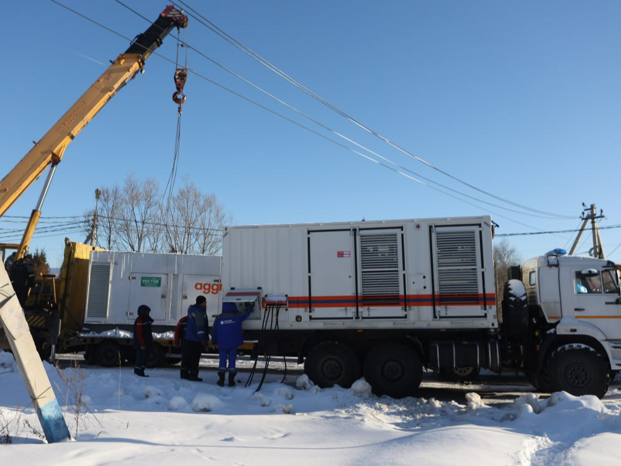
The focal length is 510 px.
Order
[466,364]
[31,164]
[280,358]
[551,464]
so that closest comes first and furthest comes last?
[551,464], [466,364], [31,164], [280,358]

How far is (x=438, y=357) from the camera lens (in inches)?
412

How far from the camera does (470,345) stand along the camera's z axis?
10.5 meters

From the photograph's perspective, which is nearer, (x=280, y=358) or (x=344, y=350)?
(x=344, y=350)

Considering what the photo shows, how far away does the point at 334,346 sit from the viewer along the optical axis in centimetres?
1084

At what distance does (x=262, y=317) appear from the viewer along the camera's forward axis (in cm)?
1117

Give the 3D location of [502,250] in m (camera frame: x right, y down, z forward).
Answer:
(18.71, 1.74, 49.75)

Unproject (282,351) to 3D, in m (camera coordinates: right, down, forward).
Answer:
(-0.62, 2.59, 11.23)

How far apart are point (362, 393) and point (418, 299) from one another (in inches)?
90.0

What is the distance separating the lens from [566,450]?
19.0 feet

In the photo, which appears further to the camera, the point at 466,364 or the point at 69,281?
the point at 69,281

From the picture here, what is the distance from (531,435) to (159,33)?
45.5 feet

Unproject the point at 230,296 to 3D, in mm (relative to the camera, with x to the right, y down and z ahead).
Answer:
(-1746, 1386, 11195)

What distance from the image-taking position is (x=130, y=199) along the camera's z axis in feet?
110

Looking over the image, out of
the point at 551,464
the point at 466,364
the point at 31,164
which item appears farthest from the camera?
the point at 31,164

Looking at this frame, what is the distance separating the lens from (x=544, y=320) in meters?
10.7

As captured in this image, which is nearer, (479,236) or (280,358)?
(479,236)

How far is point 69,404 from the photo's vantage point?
796cm

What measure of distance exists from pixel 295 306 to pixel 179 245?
2212 cm

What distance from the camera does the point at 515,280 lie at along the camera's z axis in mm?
11237

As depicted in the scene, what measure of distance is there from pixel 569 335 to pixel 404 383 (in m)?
3.49

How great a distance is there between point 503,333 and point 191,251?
2401 centimetres

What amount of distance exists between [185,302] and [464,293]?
27.7ft
